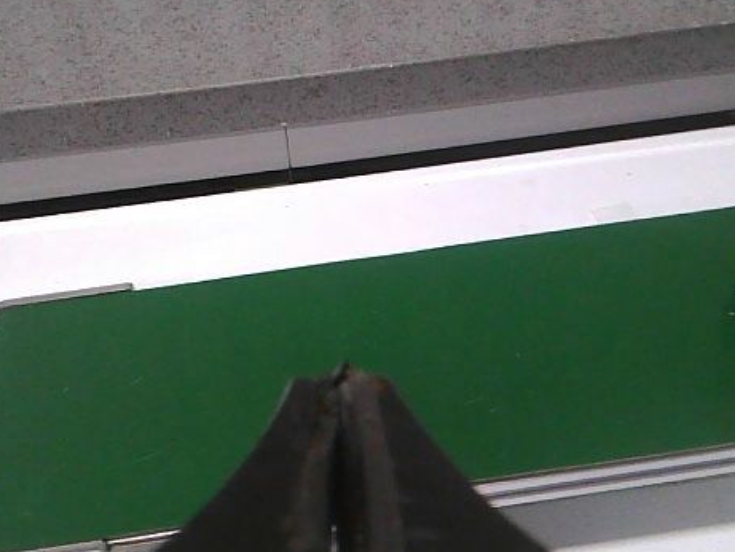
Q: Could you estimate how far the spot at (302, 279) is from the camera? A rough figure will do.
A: 43 centimeters
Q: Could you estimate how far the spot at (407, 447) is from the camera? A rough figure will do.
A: 9 centimeters
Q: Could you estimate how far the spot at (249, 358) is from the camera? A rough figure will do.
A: 40 centimeters
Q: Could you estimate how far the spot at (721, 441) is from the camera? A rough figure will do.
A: 35 centimeters
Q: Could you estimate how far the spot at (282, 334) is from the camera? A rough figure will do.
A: 41 centimeters
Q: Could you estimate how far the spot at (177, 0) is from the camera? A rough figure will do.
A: 63 centimeters
